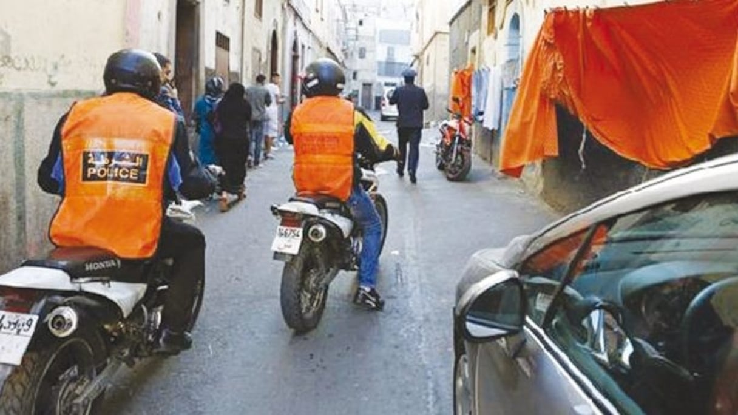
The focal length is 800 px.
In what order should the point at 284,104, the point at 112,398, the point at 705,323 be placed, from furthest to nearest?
the point at 284,104 > the point at 112,398 > the point at 705,323

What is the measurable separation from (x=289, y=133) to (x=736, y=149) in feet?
9.85

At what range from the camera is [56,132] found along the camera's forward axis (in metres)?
3.46

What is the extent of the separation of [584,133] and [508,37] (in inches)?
209

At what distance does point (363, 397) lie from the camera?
4027 mm

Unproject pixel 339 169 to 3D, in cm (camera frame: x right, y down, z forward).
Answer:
(-19, -24, 507)

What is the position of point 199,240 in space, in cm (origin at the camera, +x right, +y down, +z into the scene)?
(-83, 16, 393)

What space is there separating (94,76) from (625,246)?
626 cm

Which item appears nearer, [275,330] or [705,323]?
[705,323]

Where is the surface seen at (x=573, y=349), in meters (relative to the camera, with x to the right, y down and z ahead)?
(0.51, 0.35, 1.98)

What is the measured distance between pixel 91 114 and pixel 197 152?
8.32 m

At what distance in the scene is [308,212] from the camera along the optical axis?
187 inches

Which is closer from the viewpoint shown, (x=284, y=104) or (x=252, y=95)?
(x=252, y=95)

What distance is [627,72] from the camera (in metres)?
6.27

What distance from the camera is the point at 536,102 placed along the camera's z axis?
700cm

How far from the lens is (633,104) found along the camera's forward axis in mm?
6281

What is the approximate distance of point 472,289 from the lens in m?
2.17

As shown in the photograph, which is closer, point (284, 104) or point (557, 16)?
point (557, 16)

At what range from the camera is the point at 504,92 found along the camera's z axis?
13039mm

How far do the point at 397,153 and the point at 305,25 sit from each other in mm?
25051

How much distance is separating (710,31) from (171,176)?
148 inches

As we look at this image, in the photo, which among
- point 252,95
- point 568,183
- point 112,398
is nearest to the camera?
point 112,398

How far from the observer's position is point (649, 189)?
5.90 ft
